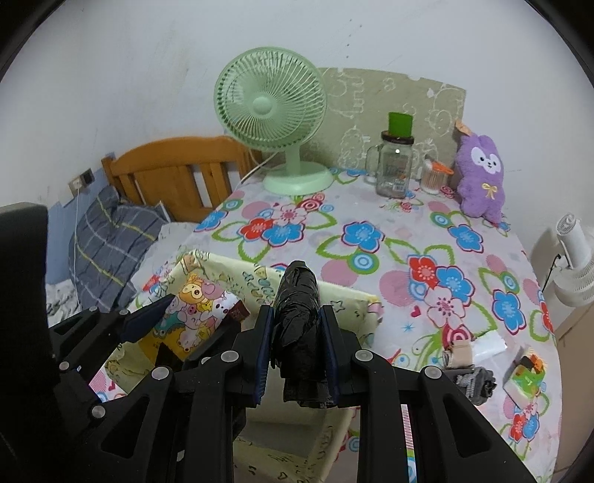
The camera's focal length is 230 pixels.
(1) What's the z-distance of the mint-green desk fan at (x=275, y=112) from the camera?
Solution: 0.341 meters
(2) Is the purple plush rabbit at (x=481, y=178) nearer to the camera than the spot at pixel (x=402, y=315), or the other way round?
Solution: the spot at pixel (x=402, y=315)
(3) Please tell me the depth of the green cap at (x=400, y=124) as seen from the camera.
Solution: 0.366 meters
